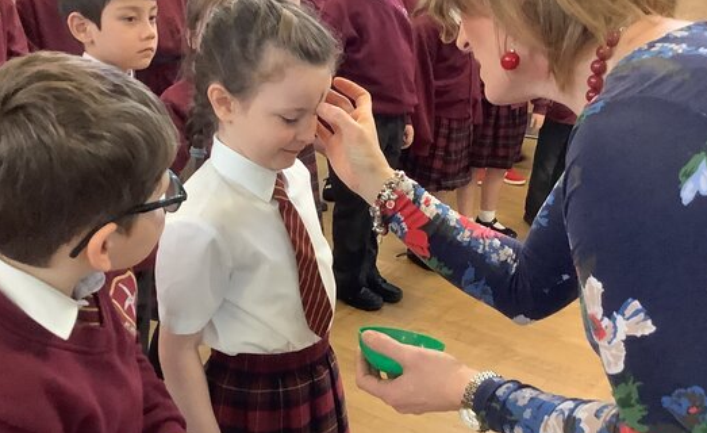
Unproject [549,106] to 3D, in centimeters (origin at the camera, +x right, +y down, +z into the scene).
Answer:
(87, -49, 360)

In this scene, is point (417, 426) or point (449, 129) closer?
point (417, 426)

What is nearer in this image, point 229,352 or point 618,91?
point 618,91

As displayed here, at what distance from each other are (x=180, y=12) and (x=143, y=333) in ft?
4.64

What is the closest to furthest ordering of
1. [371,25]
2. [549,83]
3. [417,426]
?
[549,83] → [417,426] → [371,25]

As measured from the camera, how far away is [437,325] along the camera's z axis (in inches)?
110

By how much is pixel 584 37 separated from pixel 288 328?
0.64 m

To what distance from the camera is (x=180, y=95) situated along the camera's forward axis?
84.1 inches

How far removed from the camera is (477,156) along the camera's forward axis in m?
3.49

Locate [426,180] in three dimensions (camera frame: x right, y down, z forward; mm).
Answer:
(301, -148, 3309)

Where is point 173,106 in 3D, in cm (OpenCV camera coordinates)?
(-48, -29, 210)

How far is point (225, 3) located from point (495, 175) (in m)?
2.42

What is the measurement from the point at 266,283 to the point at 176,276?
0.15m

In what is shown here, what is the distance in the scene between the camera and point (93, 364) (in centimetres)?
87

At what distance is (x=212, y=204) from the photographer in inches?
48.2

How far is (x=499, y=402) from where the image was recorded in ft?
3.15

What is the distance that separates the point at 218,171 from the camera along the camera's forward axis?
4.13ft

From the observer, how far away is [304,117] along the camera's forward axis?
49.3 inches

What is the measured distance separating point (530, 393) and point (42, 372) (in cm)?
55

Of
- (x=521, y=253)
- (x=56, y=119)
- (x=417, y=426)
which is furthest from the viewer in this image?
(x=417, y=426)

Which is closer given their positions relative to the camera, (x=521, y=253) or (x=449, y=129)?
(x=521, y=253)

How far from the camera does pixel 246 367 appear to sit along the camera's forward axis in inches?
50.8

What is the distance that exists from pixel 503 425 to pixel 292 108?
1.87 ft
